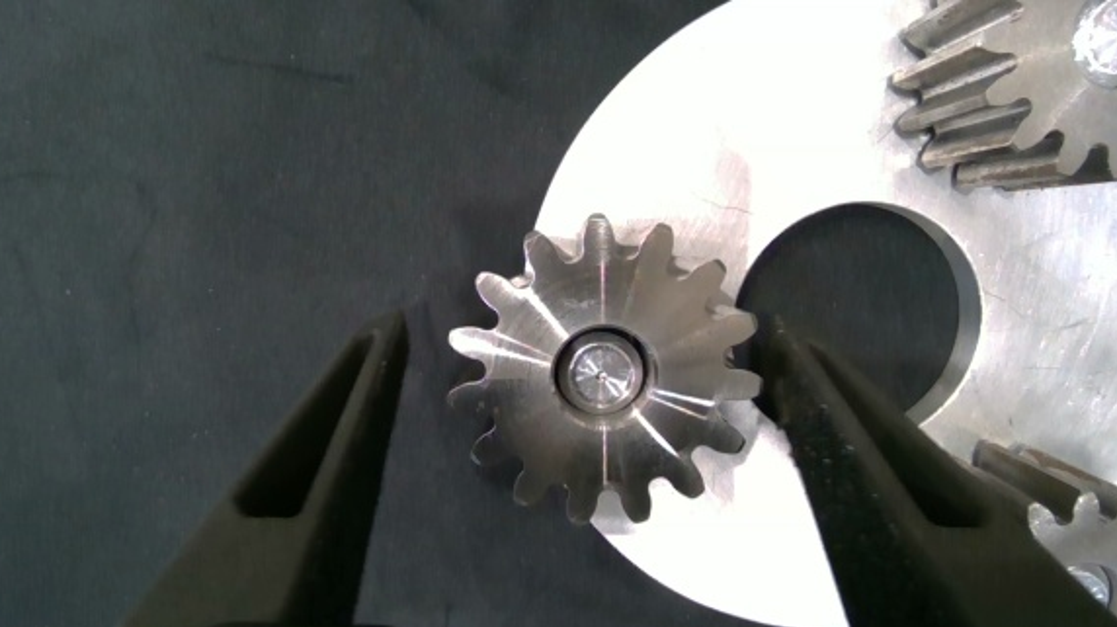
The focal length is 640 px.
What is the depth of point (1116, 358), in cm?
13.1
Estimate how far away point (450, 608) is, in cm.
15.3
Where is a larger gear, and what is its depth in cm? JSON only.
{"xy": [608, 381], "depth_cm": 10.8}
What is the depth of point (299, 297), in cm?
14.0
